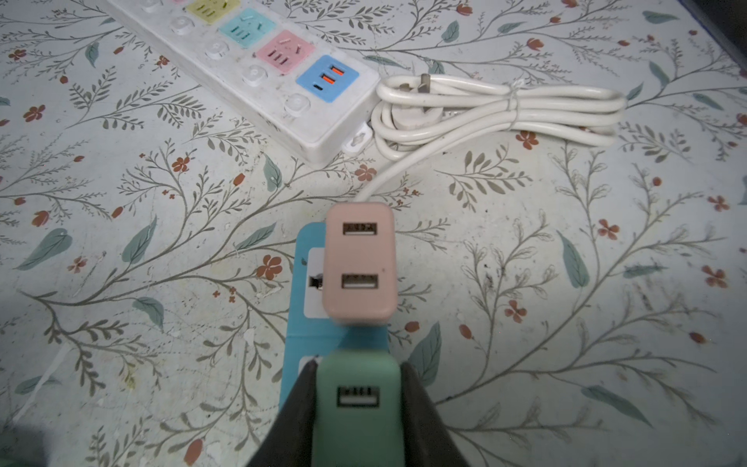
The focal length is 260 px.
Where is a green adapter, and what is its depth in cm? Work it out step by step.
Position in the image: (359, 435)
Opposite edges: (316, 408), (401, 408)
Apparent size = 401 − 316 = 85 px
Physical size ≈ 2.5 cm
Distance = focal length × physical size ÷ apparent size = 260 × 2.5 ÷ 85 = 7.6 cm
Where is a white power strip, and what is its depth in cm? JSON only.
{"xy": [299, 88], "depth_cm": 18.3}
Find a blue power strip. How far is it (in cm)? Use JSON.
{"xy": [315, 337], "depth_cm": 12.4}
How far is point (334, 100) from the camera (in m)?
0.178
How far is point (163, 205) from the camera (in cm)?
18.5
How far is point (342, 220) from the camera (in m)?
0.096
